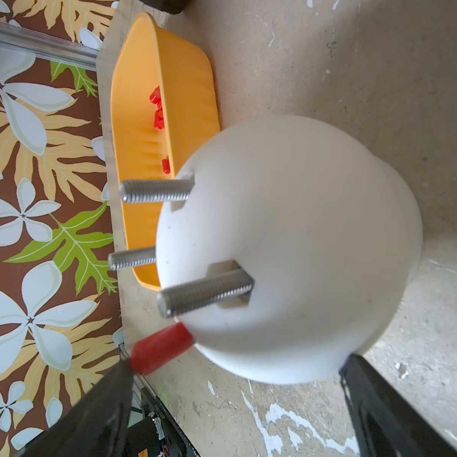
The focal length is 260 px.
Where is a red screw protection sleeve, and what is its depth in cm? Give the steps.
Pixel: (160, 347)
Opposite edges: (151, 335), (168, 361)
Span in the image = √((168 − 151)² + (361 − 335)²) = 31 px
Actual span ≈ 1.1 cm
Distance = focal length × actual span / span in the image = 260 × 1.1 / 31 = 9.2 cm
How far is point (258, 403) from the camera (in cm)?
26.1
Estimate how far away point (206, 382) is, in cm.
34.4
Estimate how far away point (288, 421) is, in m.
0.229
